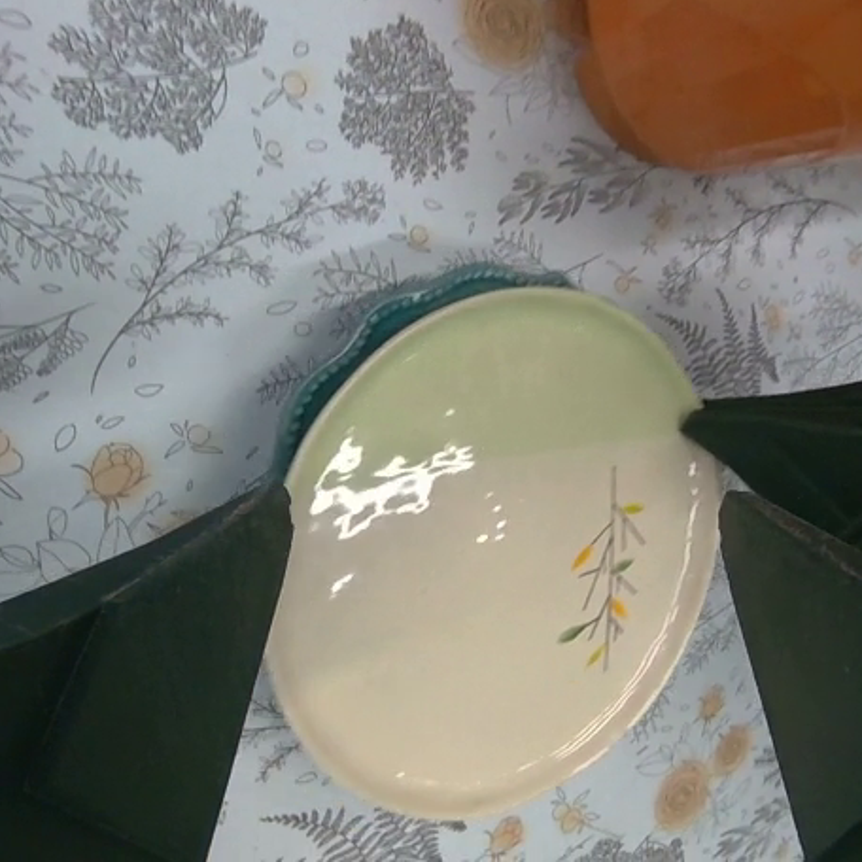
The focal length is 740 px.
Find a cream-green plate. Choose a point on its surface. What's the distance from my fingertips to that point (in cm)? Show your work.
Where the fingertips would meet: at (503, 505), depth ≈ 14.9 cm
Cream-green plate: at (488, 598), depth ≈ 28.9 cm
Ahead = object depth − fingertip depth = 28.9 − 14.9 = 14.0 cm
Right of the fingertips ≈ -0.7 cm
Down from the fingertips ≈ 5.3 cm
Straight-line distance = √(ahead² + right² + down²) = √(14.0² + (-0.7)² + 5.3²) = 15.0 cm
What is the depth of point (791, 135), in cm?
26.5
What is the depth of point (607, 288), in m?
0.356
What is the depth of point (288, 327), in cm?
28.3
